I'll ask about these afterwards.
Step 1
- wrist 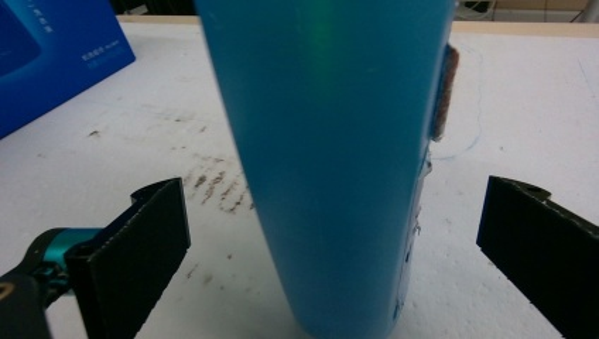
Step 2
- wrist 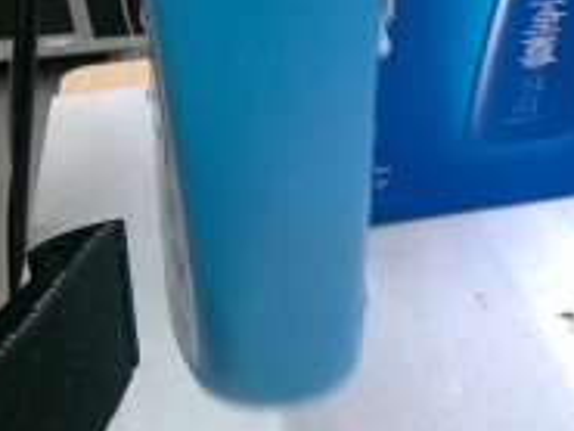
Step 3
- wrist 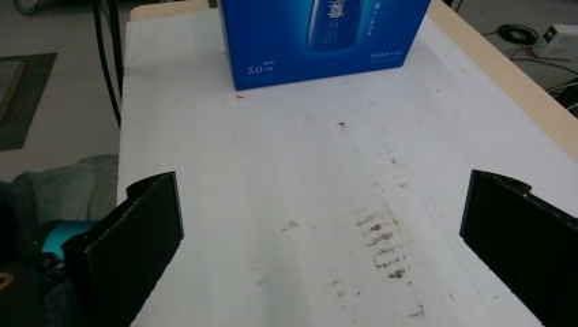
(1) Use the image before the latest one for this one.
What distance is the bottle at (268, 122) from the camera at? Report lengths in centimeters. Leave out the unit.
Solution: 11.4
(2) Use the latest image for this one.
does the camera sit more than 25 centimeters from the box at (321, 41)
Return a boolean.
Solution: True
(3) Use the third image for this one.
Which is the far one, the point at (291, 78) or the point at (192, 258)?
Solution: point at (291, 78)
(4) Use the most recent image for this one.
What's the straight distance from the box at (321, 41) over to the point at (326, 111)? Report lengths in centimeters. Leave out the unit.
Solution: 8.4
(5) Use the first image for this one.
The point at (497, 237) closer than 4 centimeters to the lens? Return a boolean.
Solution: False
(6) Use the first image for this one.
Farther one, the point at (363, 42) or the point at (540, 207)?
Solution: point at (540, 207)
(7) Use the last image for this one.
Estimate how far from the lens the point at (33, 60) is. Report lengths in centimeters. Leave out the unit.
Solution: 139.5
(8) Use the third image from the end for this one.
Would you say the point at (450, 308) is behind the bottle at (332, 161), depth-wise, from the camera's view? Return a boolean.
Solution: True
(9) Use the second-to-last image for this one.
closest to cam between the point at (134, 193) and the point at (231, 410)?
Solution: point at (231, 410)
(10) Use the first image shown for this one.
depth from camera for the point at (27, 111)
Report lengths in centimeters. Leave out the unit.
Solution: 29.1
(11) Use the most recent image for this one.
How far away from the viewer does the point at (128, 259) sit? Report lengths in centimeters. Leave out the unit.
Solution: 6.9
